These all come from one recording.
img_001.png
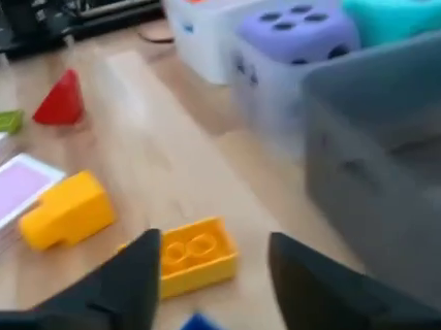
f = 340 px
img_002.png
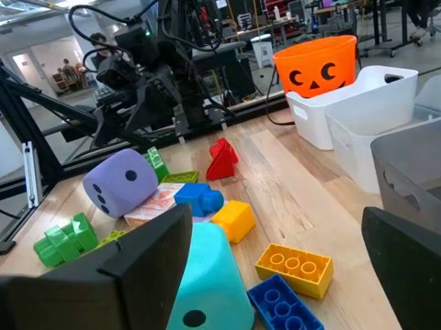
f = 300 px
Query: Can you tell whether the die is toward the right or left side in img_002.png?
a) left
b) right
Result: a)
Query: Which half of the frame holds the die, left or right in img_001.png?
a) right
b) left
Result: a)
